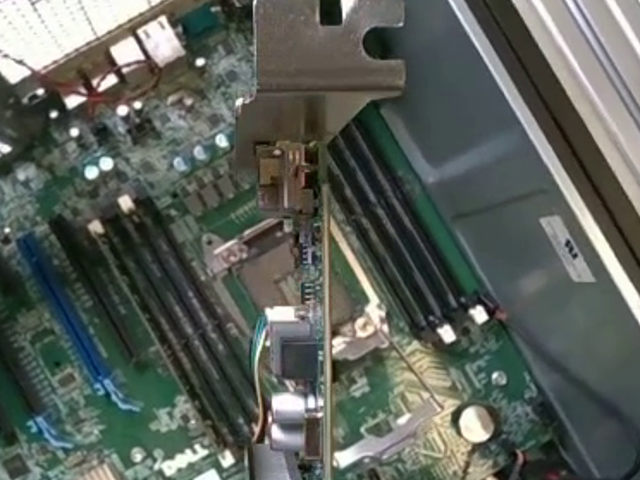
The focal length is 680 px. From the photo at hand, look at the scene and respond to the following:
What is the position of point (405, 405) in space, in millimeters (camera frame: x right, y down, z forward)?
(46, 92, 381)

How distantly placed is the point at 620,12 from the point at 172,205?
0.974 feet

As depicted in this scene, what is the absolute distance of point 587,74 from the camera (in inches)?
17.14

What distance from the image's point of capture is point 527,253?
322 mm

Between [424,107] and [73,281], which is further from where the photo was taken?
[73,281]

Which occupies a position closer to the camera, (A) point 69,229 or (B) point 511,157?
(B) point 511,157

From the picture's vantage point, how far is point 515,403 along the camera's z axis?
0.392 metres

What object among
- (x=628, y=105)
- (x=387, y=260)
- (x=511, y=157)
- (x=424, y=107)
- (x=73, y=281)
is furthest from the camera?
(x=628, y=105)

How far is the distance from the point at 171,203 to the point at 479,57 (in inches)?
7.49

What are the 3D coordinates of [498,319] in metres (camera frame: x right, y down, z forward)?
(0.097, 0.044, 0.388)

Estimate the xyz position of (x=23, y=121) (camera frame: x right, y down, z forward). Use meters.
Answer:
(-0.158, -0.064, 0.346)

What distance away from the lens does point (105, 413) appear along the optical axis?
358 mm

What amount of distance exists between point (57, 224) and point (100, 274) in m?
0.036

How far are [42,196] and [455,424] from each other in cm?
26.3

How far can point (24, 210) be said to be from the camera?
36.1 centimetres

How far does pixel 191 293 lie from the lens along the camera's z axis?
1.203 feet

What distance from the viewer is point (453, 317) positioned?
1.229 ft

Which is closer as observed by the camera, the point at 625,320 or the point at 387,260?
the point at 625,320

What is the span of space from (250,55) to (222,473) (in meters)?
0.234

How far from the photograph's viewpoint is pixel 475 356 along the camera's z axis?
1.280 ft

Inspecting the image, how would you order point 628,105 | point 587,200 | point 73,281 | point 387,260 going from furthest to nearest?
point 628,105 > point 387,260 > point 73,281 > point 587,200

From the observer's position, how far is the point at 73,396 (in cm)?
35.6

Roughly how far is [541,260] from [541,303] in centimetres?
3.2
